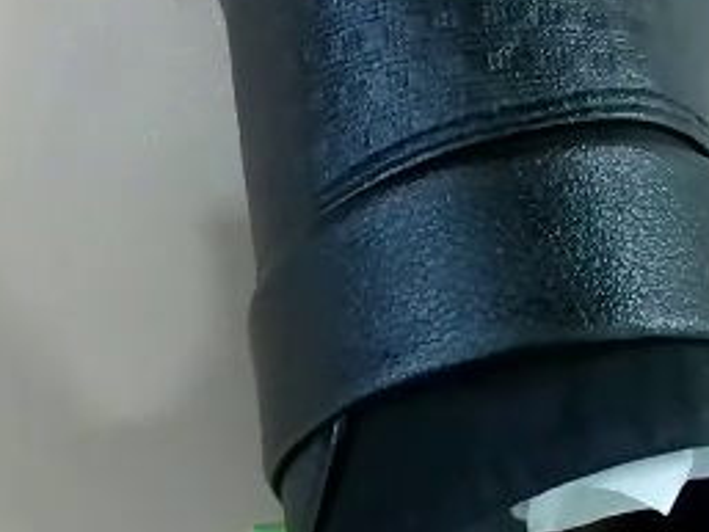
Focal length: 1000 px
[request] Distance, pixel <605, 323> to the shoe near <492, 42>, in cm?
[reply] 3
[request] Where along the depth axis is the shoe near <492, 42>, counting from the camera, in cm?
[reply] 11
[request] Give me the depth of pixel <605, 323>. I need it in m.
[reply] 0.10
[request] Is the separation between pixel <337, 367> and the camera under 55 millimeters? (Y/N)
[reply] N
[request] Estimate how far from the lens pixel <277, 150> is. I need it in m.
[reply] 0.12
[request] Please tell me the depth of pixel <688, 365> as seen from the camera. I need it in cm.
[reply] 10
